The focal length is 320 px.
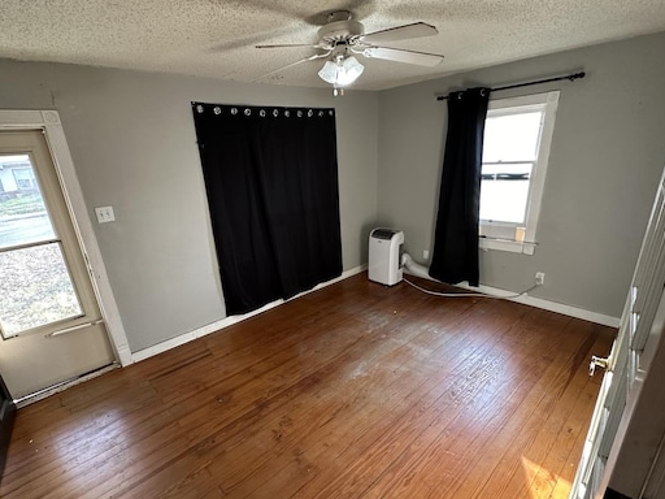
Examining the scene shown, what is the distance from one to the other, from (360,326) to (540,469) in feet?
5.50

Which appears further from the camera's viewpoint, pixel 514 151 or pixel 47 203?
pixel 514 151

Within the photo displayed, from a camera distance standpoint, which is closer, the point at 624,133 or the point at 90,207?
the point at 90,207

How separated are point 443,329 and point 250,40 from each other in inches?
105

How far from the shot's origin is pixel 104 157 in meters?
2.24

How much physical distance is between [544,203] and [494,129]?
85 cm

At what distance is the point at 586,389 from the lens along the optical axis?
2.25 m

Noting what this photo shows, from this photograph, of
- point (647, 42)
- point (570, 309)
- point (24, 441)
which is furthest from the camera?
point (570, 309)

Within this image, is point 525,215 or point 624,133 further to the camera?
point 525,215

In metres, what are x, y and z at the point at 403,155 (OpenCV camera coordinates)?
(0.81, -1.09, 4.03)

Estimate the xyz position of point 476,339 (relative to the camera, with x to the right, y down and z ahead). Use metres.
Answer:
(1.22, 0.80, 2.86)

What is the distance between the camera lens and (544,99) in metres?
3.03

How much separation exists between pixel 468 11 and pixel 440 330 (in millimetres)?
2307

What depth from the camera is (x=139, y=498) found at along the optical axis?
4.88 ft

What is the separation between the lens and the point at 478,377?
238cm

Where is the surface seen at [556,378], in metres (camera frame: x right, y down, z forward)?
(1.56, 0.92, 2.36)

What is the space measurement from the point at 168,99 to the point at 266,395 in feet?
7.72

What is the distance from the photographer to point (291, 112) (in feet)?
10.9

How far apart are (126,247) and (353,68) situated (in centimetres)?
206

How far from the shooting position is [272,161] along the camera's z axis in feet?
10.6

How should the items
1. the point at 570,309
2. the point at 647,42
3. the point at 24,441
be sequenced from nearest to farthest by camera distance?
the point at 24,441
the point at 647,42
the point at 570,309

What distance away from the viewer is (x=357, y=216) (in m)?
4.28

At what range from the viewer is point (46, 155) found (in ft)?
6.76
